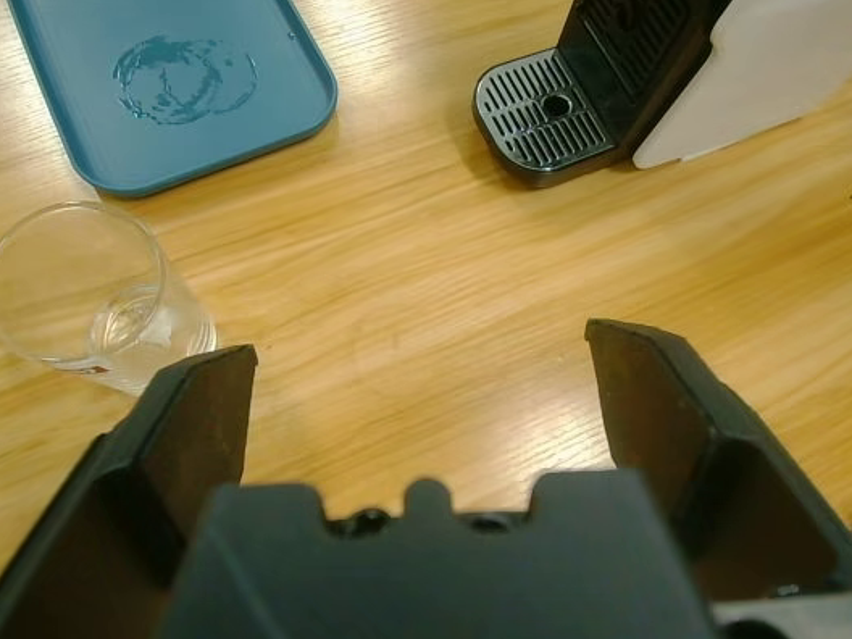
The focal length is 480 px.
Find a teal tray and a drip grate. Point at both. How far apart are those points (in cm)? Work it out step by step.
Teal tray: pixel (163, 78), depth ≈ 31.1 cm
Drip grate: pixel (549, 110), depth ≈ 31.1 cm
Offset across the image ≈ 25.2 cm
Depth offset = 31.1 − 31.1 = 0.0 cm
Distance = √(offset across the image² + depth offset²) = √(25.2² + 0.0²) = 25.2 cm
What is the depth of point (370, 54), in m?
0.336
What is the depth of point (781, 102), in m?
0.320
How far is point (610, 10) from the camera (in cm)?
26.9
